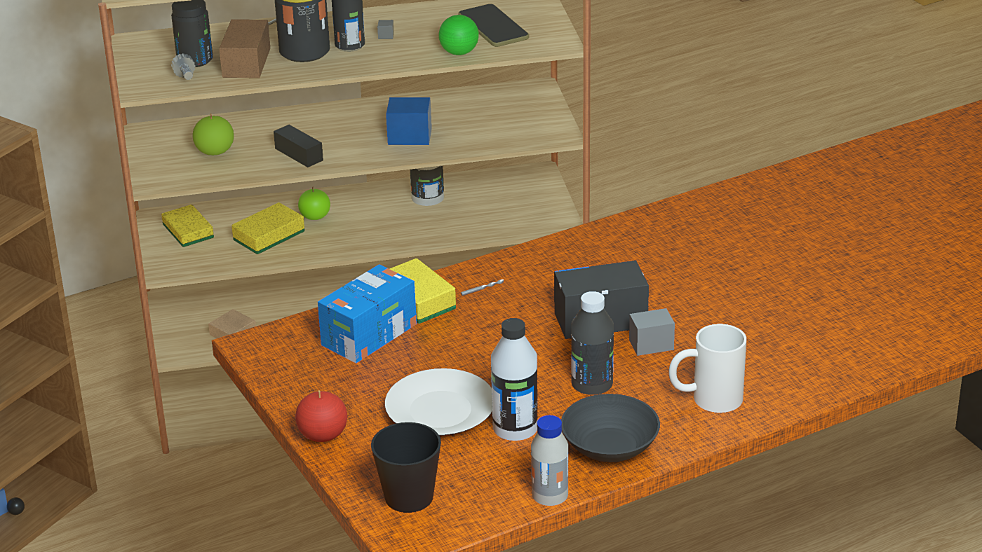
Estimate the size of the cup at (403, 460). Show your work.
True size ≈ 11.0 cm
Edges: (396, 510), (409, 422)
Apparent size = sqrt((409 - 396)^2 + (510 - 422)^2) = 89 px
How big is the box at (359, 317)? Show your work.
True size ≈ 15.0 cm
Edges: (321, 341), (414, 285)
Apparent size = sqrt((414 - 321)^2 + (341 - 285)^2) = 109 px
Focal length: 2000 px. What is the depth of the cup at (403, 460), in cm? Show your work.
Distance = focal length * true size / apparent size = 2000 * 11.0 / 89 = 247.2 cm
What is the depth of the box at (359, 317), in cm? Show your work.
Distance = focal length * true size / apparent size = 2000 * 15.0 / 109 = 275.2 cm
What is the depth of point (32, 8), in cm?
383.4
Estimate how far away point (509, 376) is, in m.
2.526
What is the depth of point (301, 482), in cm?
365.6
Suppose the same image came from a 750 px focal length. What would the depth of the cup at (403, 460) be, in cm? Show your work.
Distance = focal length * true size / apparent size = 750 * 11.0 / 89 = 92.7 cm
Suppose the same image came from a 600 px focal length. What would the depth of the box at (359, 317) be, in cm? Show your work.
Distance = focal length * true size / apparent size = 600 * 15.0 / 109 = 82.6 cm
